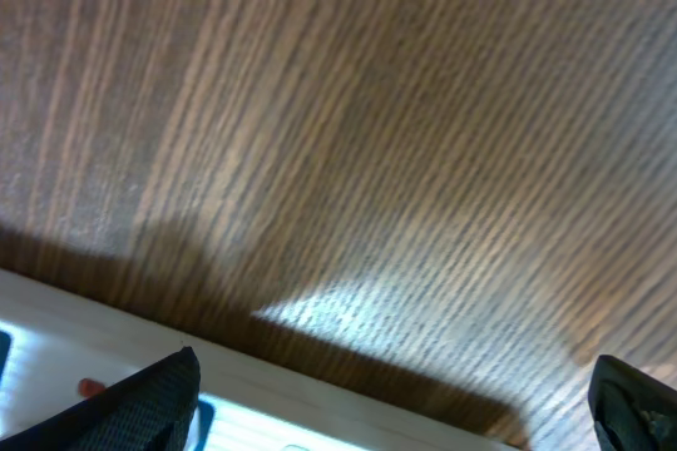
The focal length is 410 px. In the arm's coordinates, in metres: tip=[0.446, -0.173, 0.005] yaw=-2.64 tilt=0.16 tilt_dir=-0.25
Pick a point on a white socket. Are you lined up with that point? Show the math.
White socket: at (73, 332)
Spot straight below the gripper: (400, 339)
Error right in the image ≈ -0.083 m
Error up in the image ≈ 0.004 m
Image right, in the arm's axes = (cos(yaw), sin(yaw)) = (cos(-2.64), sin(-2.64)) = (-0.877, -0.481)
Image up, in the arm's axes = (-sin(yaw), cos(yaw)) = (0.481, -0.877)
Move = error right * image right + error up * image up = -0.083 * (-0.877, -0.481) + 0.004 * (0.481, -0.877) = (0.075, 0.036) m
New position = tip + move = (0.446, -0.173) + (0.075, 0.036) = (0.521, -0.137) m
Distance to move = sqrt(0.075^2 + 0.036^2) = 0.083 m
Lined up (within 0.02 m)? 0.083 >= 0.02, so no
